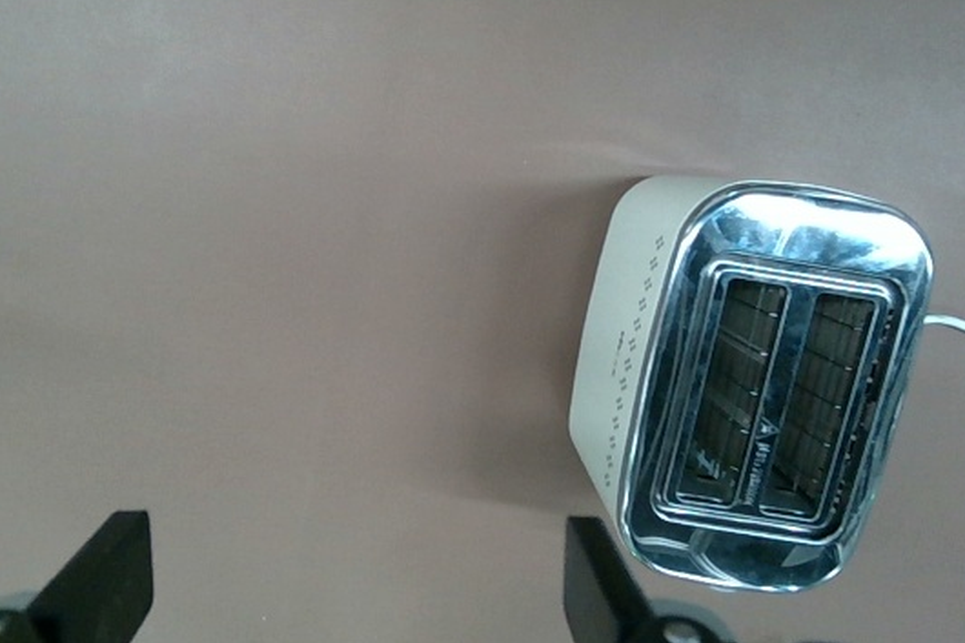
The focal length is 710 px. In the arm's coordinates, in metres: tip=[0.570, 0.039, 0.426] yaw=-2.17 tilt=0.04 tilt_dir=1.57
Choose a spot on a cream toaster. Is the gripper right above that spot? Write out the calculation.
Cream toaster: pixel (772, 381)
Where the gripper would land: (410, 275)
Offset right in the picture ≈ 0.217 m
Offset up in the picture ≈ -0.039 m
Picture right, in the arm's axes = (cos(yaw), sin(yaw)) = (cos(-2.17), sin(-2.17)) = (-0.564, -0.826)
Picture up, in the arm's axes = (-sin(yaw), cos(yaw)) = (0.826, -0.564)
Move = offset right · picture right + offset up · picture up = 0.217 · (-0.564, -0.826) + (-0.039) · (0.826, -0.564) = (-0.155, -0.157) m
Goal = tip + move = (0.570, 0.039) + (-0.155, -0.157) = (0.415, -0.118) m
Length of the move = √((-0.155)² + (-0.157)²) = 0.221 m
Lined up (within 0.02 m)? 0.221 ≥ 0.02, so no
